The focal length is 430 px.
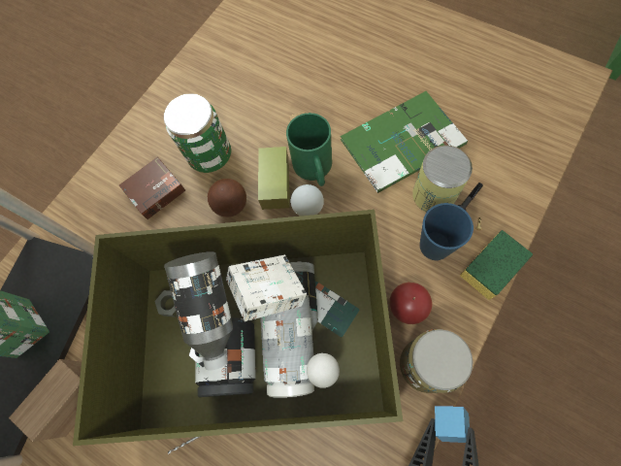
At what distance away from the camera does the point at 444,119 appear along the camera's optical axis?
2.632ft

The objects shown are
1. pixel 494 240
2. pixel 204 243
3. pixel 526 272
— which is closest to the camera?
pixel 204 243

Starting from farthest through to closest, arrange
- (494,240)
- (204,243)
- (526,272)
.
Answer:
1. (526,272)
2. (494,240)
3. (204,243)

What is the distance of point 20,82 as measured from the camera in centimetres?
189.1

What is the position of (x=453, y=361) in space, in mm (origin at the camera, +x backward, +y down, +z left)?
(-550, 163, -181)

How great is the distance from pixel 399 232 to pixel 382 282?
0.219m

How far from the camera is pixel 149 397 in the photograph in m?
0.674

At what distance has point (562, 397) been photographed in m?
1.320

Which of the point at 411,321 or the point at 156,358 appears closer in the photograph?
the point at 411,321

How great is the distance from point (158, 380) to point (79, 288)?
0.209 m

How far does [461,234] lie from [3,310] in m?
0.693

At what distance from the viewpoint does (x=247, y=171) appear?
2.640 feet

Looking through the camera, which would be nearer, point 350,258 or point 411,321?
point 411,321

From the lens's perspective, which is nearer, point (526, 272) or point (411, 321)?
point (411, 321)

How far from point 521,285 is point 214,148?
3.797ft

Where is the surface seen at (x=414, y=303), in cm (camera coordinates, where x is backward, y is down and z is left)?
(-64.2, 10.4, -15.4)

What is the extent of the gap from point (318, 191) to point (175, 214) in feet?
0.872

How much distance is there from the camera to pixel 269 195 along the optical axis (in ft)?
2.426

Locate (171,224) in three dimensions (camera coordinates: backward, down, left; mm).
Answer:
(-777, -15, 249)

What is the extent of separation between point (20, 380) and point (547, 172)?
94.0cm

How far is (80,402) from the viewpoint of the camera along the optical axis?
1.698 ft

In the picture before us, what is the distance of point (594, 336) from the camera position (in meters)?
1.375

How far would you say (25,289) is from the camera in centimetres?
73.7
